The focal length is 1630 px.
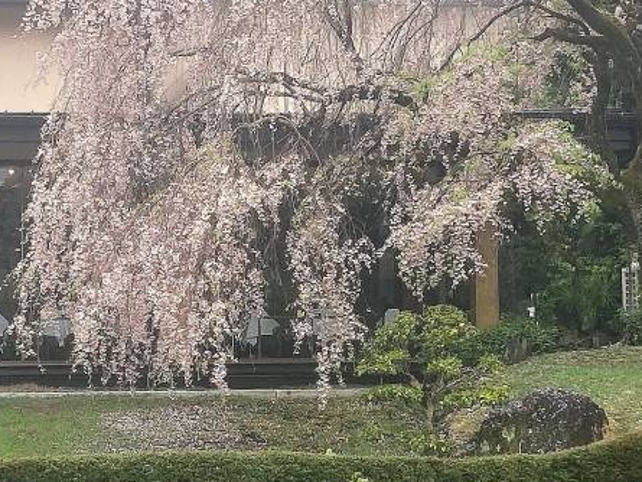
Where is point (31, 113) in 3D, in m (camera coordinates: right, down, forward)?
(-5.18, -2.29, 29.41)

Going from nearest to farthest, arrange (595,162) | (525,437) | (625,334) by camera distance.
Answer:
(525,437) < (595,162) < (625,334)

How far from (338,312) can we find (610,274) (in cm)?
1050

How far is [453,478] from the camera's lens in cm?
1672

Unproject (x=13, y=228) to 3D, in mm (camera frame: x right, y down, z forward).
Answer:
(-5632, -236, 30318)

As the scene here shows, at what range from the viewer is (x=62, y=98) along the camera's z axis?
2424cm

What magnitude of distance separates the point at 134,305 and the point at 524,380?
6719 mm

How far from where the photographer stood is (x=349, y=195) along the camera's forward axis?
23.3 metres

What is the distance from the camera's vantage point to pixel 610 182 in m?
23.2

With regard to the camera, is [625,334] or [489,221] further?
[625,334]

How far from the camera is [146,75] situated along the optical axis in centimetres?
2205

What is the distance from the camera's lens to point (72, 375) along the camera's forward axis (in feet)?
96.5

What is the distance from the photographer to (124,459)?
56.6ft

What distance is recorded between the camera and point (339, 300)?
22003 mm

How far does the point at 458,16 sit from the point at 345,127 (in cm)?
287

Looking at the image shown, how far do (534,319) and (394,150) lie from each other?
29.3 feet

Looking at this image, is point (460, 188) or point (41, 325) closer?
point (460, 188)

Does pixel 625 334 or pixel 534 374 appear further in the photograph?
pixel 625 334

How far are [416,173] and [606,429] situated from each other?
545 centimetres

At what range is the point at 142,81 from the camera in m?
22.2

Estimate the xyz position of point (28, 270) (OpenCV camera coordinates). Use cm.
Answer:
(-432, 43, 2440)

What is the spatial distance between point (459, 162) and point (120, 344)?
5.27 metres

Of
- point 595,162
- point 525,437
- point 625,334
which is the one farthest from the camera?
point 625,334
